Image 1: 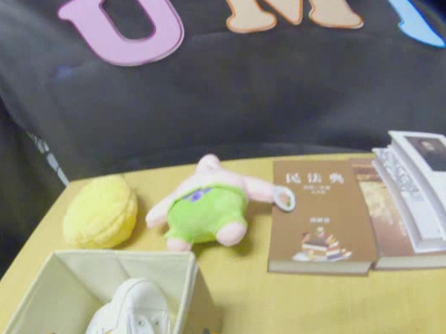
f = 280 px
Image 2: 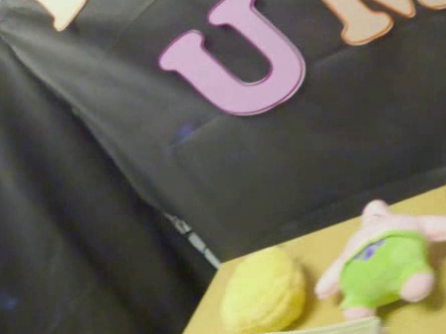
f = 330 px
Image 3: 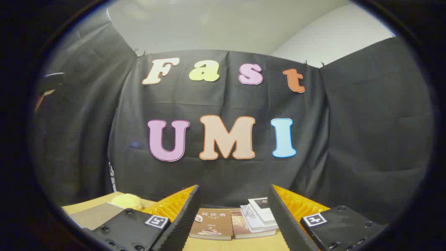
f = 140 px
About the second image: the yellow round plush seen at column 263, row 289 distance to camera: 48.3 cm.
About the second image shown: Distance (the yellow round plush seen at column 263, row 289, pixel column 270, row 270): 4.2 cm.
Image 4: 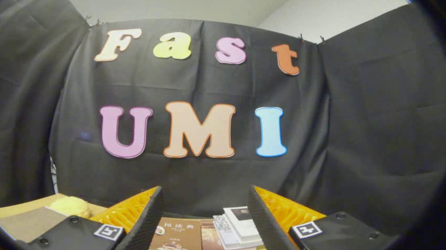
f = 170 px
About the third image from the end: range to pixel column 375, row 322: 20.5 cm.
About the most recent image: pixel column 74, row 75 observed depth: 83.0 cm.
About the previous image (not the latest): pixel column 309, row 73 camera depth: 111.0 cm.
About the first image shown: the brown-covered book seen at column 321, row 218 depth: 44.0 cm.
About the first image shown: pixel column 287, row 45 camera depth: 63.4 cm.
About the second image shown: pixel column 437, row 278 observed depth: 36.8 cm.
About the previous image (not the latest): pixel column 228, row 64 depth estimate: 110.6 cm.
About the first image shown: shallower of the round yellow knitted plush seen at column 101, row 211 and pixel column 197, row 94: The round yellow knitted plush seen at column 101, row 211.
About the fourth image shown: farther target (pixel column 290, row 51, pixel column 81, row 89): Pixel column 290, row 51.
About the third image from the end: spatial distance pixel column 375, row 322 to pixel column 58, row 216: 82.4 cm.
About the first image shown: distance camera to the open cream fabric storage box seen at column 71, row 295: 28.8 cm.
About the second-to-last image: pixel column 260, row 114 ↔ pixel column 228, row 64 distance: 59.3 cm.
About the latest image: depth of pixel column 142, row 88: 91.7 cm.
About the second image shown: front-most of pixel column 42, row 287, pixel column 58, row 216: Pixel column 42, row 287.
